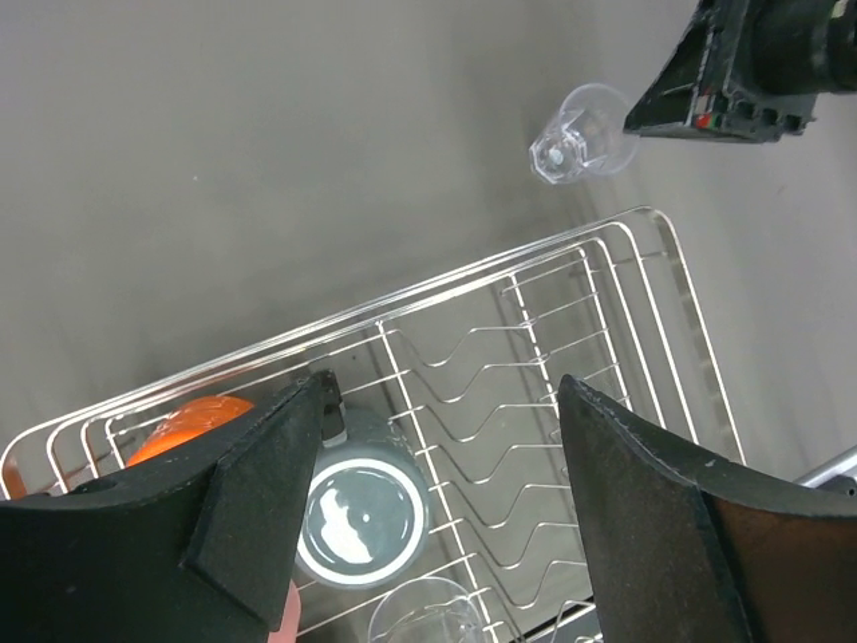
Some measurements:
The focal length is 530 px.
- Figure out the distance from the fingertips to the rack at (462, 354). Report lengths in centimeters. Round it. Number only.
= 27
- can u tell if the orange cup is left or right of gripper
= left
